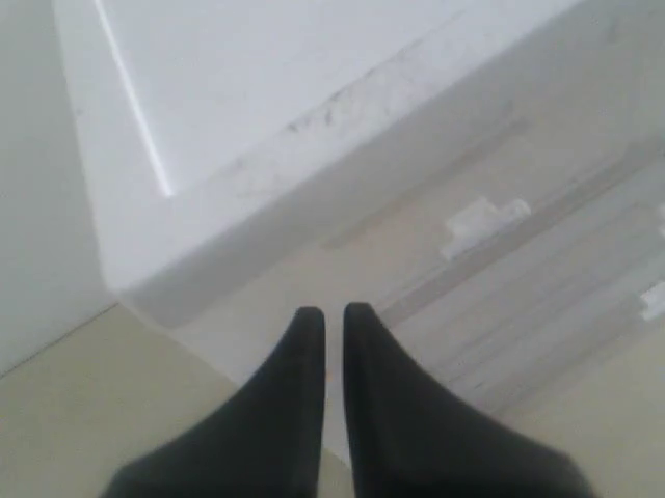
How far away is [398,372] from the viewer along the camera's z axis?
0.085 meters

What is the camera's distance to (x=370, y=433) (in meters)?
0.065

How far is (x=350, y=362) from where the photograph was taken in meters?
0.088

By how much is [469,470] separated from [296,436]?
0.067 ft

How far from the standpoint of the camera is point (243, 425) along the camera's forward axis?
0.222 ft

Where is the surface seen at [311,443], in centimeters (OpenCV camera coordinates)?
(-0.2, 2.6, 6.1)

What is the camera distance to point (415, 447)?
0.200ft

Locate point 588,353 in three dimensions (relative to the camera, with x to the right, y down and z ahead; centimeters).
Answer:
(15.3, 7.6, 30.7)

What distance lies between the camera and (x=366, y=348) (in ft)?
0.310

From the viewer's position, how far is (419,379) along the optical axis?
0.082 meters

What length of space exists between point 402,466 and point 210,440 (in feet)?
0.077

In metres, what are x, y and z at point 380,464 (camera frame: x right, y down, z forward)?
(0.005, 0.026, 0.055)

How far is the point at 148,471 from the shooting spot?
53 millimetres

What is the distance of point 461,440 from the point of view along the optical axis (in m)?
0.064
